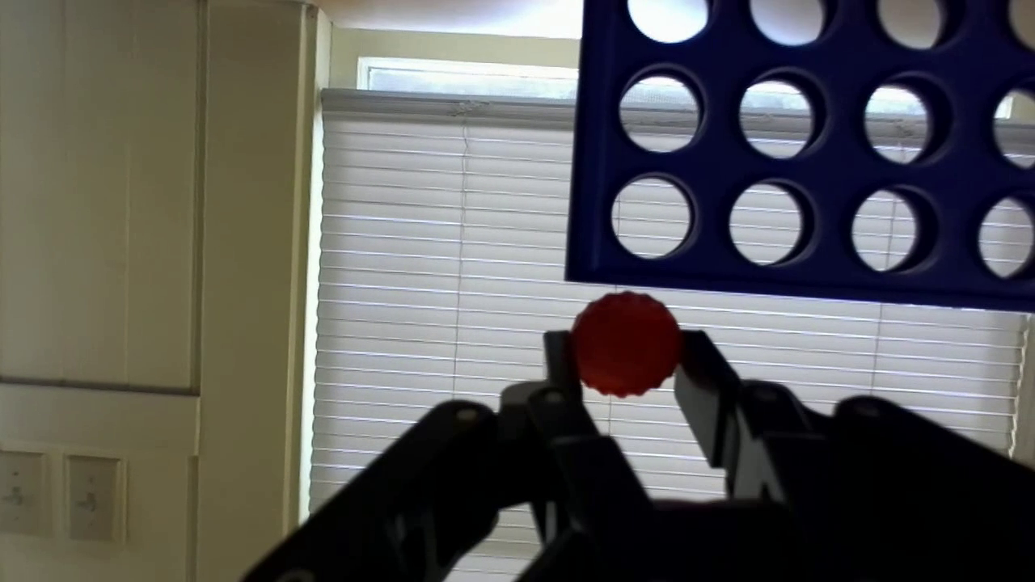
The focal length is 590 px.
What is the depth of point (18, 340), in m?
0.780
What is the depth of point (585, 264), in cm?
18.6
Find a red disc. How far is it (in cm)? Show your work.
Position in the image: (627, 338)
Endpoints: (574, 352), (681, 336)
Span in the image = sqrt((681 - 574)^2 + (352 - 336)^2) = 108 px
Real span ≈ 2.9 cm
Distance from the camera = focal length * real span / span in the image = 590 * 2.9 / 108 = 15.8 cm
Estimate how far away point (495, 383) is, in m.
0.775
